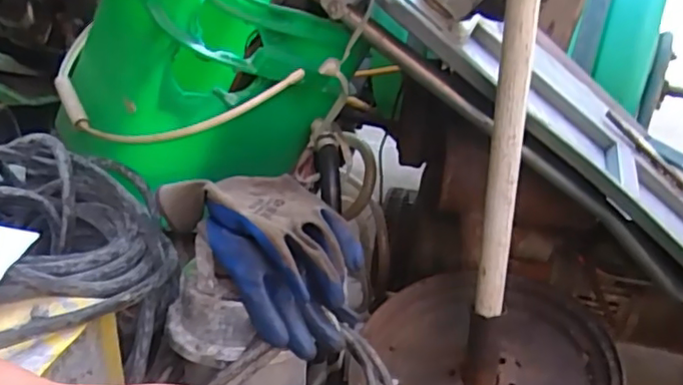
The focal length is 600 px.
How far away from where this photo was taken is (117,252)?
596 mm

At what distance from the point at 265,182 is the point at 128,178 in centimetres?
22.2

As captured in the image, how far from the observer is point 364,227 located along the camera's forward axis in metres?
1.14

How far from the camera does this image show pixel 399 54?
68.5cm

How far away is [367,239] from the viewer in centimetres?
115.2

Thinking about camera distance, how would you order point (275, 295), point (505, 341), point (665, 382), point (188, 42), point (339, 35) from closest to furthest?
point (275, 295)
point (188, 42)
point (339, 35)
point (505, 341)
point (665, 382)

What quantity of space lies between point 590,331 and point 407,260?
0.31m

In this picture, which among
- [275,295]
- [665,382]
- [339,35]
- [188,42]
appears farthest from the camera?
[665,382]

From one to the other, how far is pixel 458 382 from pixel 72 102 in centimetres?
59.9

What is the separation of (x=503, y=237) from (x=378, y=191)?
0.37 metres

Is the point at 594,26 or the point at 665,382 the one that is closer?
the point at 665,382

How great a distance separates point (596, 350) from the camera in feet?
2.41

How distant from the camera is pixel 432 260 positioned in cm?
88.9

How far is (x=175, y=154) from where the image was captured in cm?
70.9

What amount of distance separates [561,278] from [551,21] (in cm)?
54.4

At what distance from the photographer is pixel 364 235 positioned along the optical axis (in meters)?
1.15

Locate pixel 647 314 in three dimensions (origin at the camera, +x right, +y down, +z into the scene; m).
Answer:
(0.468, 0.186, 0.914)

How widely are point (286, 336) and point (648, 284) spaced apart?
642 millimetres

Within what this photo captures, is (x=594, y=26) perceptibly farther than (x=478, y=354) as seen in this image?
Yes

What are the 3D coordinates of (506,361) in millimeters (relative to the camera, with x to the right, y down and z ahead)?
(211, 216, 764)

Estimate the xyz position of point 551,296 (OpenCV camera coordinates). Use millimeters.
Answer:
(282, 139, 803)

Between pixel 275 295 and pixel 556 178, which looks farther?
pixel 556 178

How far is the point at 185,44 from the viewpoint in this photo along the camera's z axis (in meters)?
0.62
